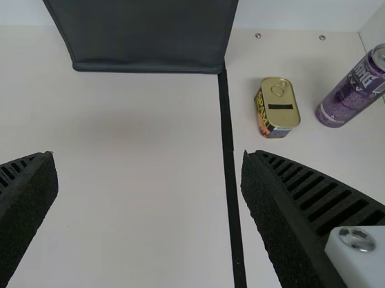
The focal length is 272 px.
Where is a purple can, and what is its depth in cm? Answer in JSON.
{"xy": [354, 90], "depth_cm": 41.0}
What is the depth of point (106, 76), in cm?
53.5
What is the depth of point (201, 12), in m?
0.419
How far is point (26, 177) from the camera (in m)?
0.092
